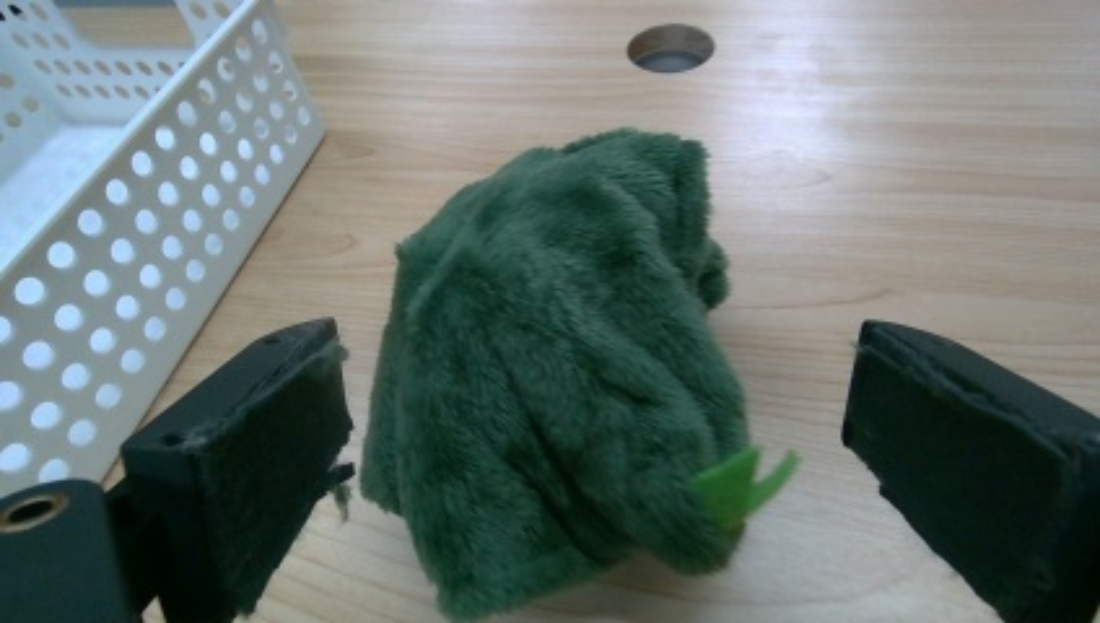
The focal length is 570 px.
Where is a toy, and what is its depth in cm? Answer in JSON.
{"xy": [569, 377], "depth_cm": 12.3}
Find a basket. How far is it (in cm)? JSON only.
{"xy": [115, 234], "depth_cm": 20.0}
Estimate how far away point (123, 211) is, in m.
0.202
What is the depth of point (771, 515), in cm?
17.7
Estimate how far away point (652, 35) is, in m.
0.339
